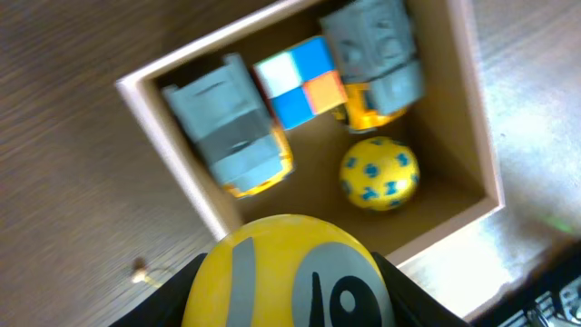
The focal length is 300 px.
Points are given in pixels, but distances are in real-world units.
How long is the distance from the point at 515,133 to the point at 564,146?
8.3 centimetres

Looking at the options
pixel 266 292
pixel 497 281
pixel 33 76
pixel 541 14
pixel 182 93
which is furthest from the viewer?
pixel 497 281

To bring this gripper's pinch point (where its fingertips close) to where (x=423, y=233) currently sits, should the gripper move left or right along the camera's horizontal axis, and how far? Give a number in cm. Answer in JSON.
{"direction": "right", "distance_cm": 10.1}

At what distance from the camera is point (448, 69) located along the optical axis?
0.197 meters

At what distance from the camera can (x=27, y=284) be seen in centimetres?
25.2

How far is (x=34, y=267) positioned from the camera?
9.81 inches

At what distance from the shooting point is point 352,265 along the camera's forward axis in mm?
68

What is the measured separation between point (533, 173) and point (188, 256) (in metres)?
0.410

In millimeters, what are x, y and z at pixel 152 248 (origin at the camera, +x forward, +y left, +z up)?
(269, 127, -77)

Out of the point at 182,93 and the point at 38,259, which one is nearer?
the point at 182,93

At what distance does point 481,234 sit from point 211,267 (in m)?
0.397

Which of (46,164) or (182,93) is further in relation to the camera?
(46,164)

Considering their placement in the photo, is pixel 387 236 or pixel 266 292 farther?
pixel 387 236

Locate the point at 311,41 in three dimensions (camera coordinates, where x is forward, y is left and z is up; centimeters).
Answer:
(20.3, -1.4, 8.5)

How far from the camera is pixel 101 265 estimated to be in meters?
0.262

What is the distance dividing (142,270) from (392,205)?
0.764 ft

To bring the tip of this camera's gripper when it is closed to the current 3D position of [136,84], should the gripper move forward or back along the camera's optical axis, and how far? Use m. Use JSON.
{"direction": "forward", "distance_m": 0.050}

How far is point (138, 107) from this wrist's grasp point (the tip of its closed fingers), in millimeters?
109

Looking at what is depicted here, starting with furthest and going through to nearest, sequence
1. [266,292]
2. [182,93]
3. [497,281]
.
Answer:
1. [497,281]
2. [182,93]
3. [266,292]

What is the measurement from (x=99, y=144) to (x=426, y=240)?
0.870 ft

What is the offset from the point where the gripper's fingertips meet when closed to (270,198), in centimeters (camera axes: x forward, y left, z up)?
(18.6, 1.9, 0.1)

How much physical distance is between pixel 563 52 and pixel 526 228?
0.216 m

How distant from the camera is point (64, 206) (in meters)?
0.241

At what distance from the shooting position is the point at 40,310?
10.25 inches

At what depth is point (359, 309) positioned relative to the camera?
0.061 m

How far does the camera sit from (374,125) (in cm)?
23.6

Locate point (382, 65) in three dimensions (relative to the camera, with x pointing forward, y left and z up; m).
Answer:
(0.200, -0.062, 0.067)
